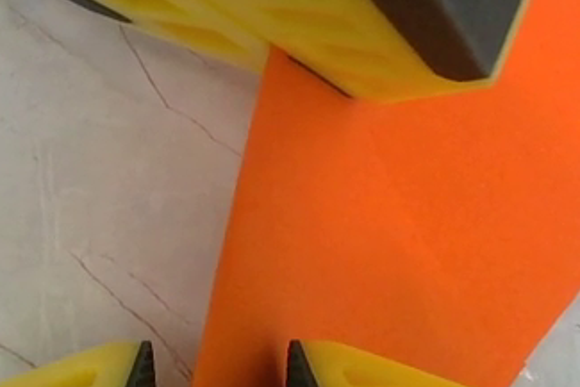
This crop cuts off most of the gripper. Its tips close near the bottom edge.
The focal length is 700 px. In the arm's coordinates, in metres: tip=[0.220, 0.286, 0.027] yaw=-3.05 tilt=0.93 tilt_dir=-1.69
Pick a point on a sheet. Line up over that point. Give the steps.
Sheet: pixel (488, 200)
Going straight down, the gripper lands at: (209, 381)
Error right in the image ≈ 0.054 m
Error up in the image ≈ 0.032 m
Image right, in the arm's axes = (cos(yaw), sin(yaw)) = (cos(-3.05), sin(-3.05)) = (-0.996, -0.091)
Image up, in the arm's axes = (-sin(yaw), cos(yaw)) = (0.091, -0.996)
Move = error right × image right + error up × image up = 0.054 × (-0.996, -0.091) + 0.032 × (0.091, -0.996) = (-0.051, -0.037) m
Target = tip + move = (0.220, 0.286) + (-0.051, -0.037) = (0.169, 0.249) m
Length of the move = √((-0.051)² + (-0.037)²) = 0.063 m
Lined up already (within 0.02 m)? 0.063 ≥ 0.02, so no
